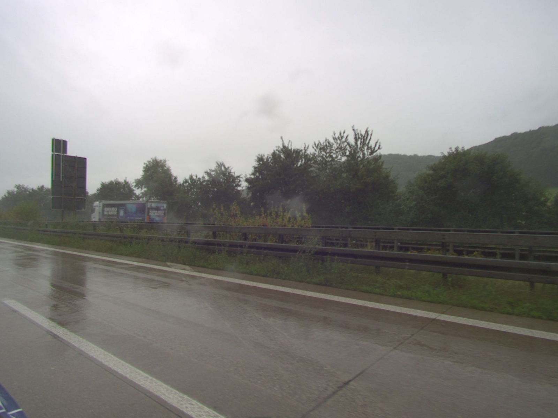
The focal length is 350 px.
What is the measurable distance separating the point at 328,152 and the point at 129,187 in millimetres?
43274

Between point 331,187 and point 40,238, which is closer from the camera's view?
point 40,238

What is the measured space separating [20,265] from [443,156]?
3004 cm

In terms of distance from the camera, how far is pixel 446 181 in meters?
30.5

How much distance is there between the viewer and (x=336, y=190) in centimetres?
3413

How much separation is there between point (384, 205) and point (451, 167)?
7390 millimetres

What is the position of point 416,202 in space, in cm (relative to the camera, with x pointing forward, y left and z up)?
(3002, -1158, 54)

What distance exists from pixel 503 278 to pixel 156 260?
9.54 metres

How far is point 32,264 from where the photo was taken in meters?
10.9

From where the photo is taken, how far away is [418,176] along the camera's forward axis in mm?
32124

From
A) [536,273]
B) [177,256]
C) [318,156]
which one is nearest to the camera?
[536,273]

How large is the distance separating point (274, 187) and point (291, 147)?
5619 millimetres

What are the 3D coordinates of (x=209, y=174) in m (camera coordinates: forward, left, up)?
(48.66, 9.79, 4.75)

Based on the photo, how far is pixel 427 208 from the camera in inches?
1203

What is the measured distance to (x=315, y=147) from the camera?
38.0 m

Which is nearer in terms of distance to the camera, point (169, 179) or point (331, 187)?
point (331, 187)

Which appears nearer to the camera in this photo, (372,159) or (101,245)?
(101,245)

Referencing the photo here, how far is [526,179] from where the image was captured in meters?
27.9

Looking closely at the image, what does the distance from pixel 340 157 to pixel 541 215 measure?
57.2 feet

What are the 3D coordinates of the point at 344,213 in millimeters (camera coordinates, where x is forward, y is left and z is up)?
(34006, -6334, -375)

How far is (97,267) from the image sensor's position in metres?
14.5

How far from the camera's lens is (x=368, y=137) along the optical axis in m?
35.4

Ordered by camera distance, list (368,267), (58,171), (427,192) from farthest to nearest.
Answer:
(427,192)
(58,171)
(368,267)
